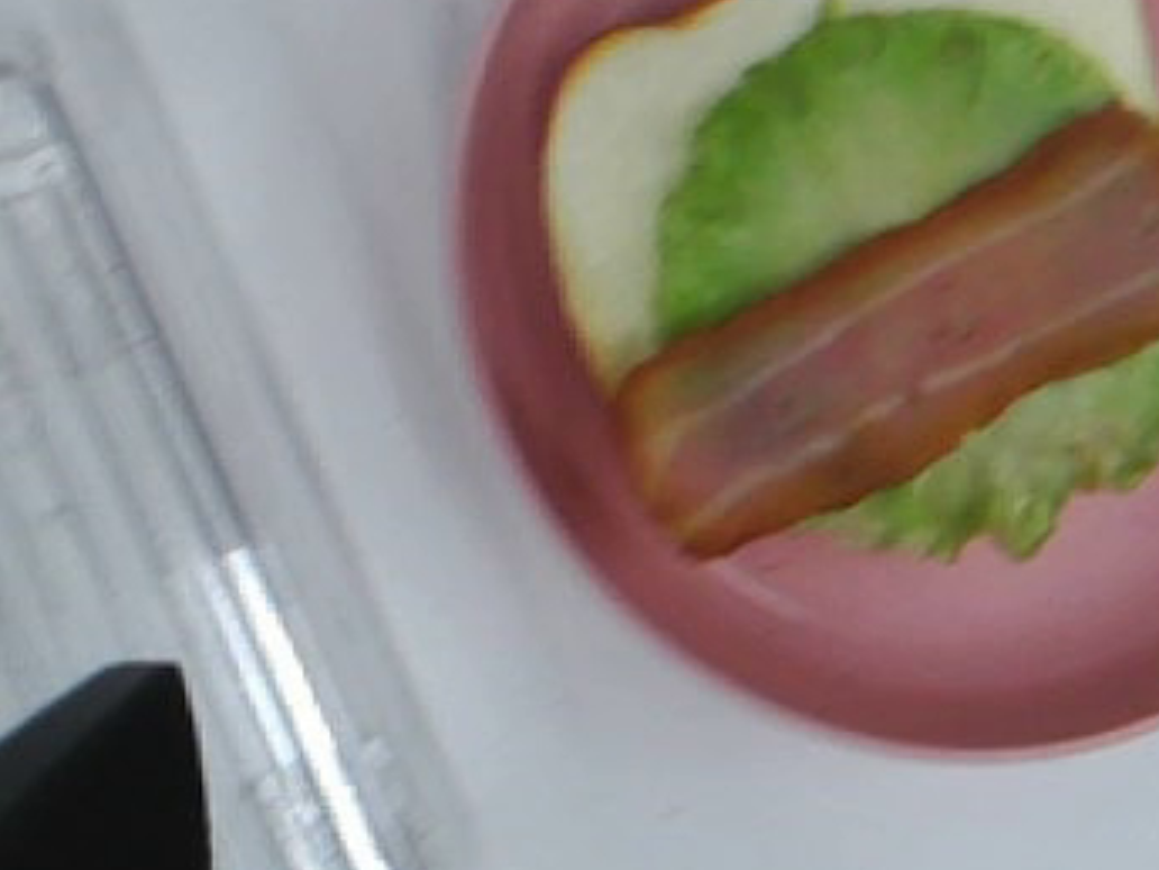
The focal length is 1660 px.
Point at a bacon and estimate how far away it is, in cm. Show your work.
Location: (1106, 241)
Edge pixels: (887, 235), (981, 422)
Size in the image = sqrt((981 - 887)^2 + (422 - 235)^2) = 209 px
Physical size ≈ 4.2 cm
Distance = focal length * physical size / size in the image = 1660 * 4.2 / 209 = 33.4 cm
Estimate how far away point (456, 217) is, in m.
0.327
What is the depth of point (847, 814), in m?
0.360
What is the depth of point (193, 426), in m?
0.343
